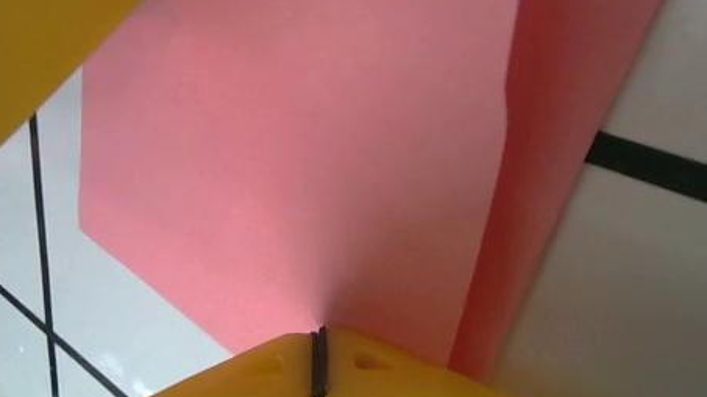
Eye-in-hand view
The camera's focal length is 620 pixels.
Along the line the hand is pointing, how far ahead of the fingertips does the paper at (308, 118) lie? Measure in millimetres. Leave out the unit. 16
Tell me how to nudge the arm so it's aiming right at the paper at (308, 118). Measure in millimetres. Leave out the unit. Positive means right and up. -2, 34
